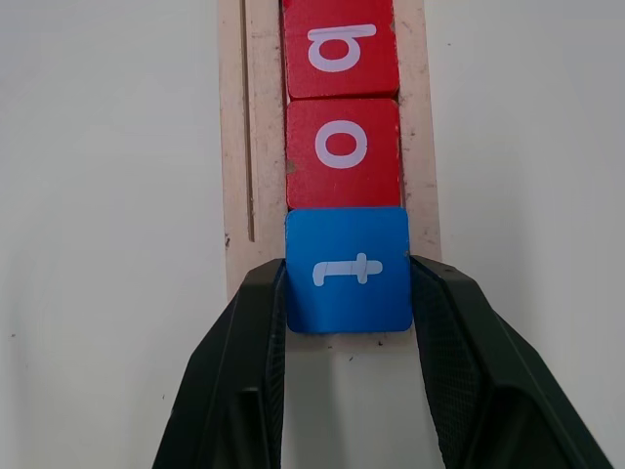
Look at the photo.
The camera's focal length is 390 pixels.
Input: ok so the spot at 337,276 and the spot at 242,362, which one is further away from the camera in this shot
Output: The spot at 337,276
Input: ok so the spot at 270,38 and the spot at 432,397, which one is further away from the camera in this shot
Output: The spot at 270,38
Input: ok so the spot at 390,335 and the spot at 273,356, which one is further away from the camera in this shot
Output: The spot at 390,335
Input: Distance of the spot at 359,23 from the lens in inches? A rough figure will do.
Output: 4 inches
